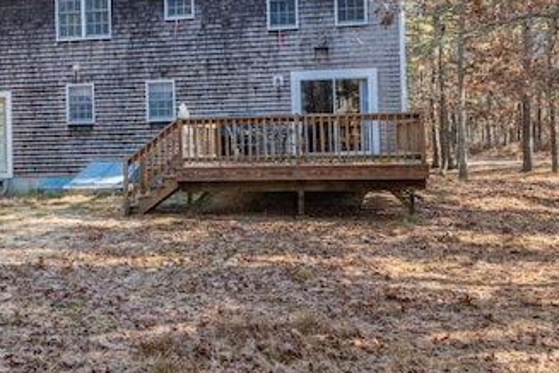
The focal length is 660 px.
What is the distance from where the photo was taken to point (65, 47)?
1604cm

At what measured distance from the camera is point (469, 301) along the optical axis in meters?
7.34

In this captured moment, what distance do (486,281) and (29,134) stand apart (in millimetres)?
12091

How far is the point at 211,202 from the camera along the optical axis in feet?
44.9

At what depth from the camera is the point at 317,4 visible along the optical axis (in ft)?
50.8

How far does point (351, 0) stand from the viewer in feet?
50.7

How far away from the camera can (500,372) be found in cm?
546

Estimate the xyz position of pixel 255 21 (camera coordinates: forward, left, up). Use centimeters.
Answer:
(1561, 57, 393)

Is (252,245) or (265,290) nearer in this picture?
(265,290)

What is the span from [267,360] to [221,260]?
11.3 feet

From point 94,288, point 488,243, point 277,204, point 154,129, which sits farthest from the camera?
point 154,129

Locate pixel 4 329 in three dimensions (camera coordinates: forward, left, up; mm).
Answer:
(5914, 2508, -1307)

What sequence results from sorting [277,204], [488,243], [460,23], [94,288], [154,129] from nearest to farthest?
[94,288]
[460,23]
[488,243]
[277,204]
[154,129]

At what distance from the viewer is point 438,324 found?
260 inches

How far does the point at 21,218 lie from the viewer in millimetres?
12137

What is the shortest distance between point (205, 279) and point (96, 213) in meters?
5.44

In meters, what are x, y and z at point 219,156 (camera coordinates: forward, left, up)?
(11.90, 1.09, 0.54)

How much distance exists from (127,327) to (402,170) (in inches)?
257

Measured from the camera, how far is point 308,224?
11.5m

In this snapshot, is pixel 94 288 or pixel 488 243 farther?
pixel 488 243

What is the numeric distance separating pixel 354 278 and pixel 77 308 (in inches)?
129

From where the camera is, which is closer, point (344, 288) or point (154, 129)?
point (344, 288)

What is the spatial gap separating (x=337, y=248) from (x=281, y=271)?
163cm
